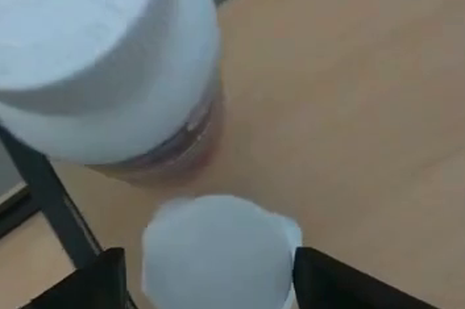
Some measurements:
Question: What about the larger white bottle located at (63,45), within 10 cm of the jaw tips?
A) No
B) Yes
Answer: B)

